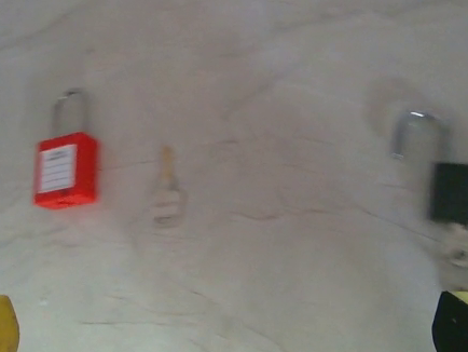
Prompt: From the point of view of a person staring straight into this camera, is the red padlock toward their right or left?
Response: right

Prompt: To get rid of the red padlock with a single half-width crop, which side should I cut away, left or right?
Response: left

